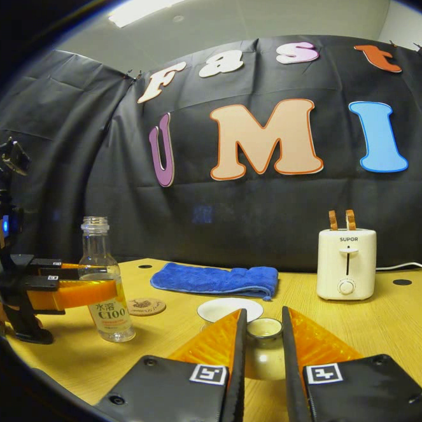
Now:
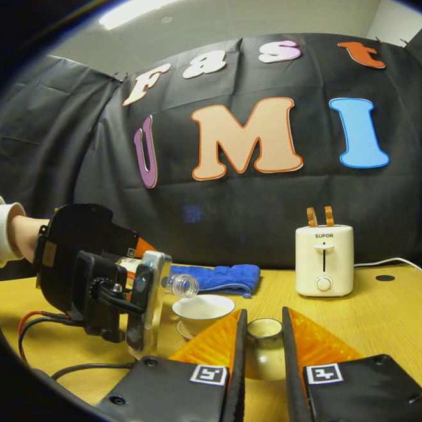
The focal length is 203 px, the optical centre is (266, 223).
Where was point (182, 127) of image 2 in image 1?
[200, 126]
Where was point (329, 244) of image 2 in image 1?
[353, 247]
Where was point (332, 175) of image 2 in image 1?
[352, 178]
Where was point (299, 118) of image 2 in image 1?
[319, 120]
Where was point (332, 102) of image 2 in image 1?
[351, 105]
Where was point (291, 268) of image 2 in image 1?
[312, 271]
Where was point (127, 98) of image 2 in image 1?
[142, 96]
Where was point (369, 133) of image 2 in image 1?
[388, 137]
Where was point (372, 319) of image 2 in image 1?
[394, 322]
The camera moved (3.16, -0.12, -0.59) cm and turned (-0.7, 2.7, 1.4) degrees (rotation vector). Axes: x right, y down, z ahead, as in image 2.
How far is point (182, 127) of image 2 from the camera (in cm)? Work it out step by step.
In image 1: (200, 126)
Lens distortion: too large to triangulate
Estimated depth ≈ 71.9 cm
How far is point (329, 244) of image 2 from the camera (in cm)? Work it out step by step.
In image 1: (353, 247)
Lens distortion: too large to triangulate
Estimated depth ≈ 39.5 cm
